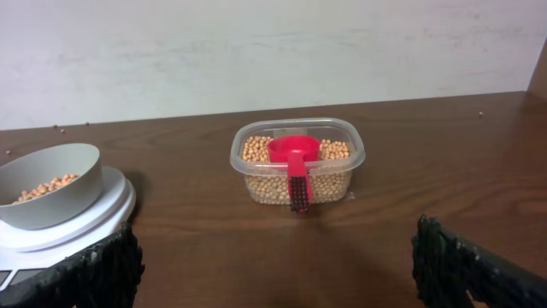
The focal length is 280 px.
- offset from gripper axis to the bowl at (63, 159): 26.9 cm left; 8.4 cm down
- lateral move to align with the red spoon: 2.7 cm right
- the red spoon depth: 35.1 cm
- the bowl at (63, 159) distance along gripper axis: 24.5 cm
